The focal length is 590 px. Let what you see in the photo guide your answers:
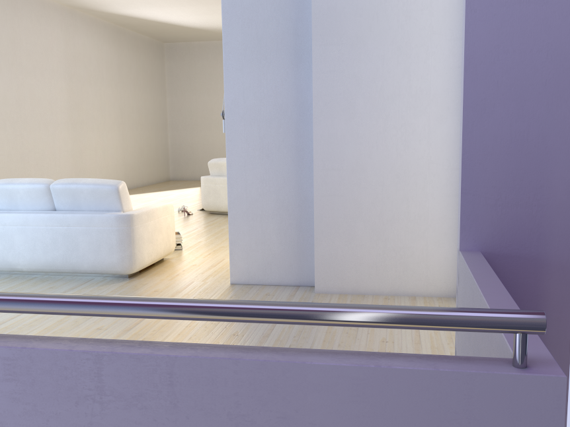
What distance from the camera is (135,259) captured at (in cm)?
499

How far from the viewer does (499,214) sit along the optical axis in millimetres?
2125

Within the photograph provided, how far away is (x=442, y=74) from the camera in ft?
13.4

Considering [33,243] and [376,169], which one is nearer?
[376,169]

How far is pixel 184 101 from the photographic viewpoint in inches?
607

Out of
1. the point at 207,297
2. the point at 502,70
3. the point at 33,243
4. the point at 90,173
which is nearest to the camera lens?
the point at 502,70

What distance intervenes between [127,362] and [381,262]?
130 inches

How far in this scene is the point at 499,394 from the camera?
42.6 inches

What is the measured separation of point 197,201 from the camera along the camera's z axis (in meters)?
10.7

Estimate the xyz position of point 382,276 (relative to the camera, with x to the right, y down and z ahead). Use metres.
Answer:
(0.73, 0.47, 4.36)

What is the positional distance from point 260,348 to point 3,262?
4.62m

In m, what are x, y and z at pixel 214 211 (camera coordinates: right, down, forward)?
(-1.08, -0.03, 8.98)

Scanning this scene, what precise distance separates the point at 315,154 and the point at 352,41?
85 centimetres

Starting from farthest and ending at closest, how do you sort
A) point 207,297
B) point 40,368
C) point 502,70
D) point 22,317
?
1. point 207,297
2. point 22,317
3. point 502,70
4. point 40,368

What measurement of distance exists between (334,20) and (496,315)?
3463mm

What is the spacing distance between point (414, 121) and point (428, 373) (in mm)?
3276

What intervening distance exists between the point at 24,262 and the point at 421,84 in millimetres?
3631

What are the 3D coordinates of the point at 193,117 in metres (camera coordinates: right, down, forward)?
(-2.40, -2.53, 15.44)

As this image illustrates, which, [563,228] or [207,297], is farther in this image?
[207,297]

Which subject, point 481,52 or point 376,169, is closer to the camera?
point 481,52

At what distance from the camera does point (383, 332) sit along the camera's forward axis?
3.56m

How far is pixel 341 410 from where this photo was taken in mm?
1143

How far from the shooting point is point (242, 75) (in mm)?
4544
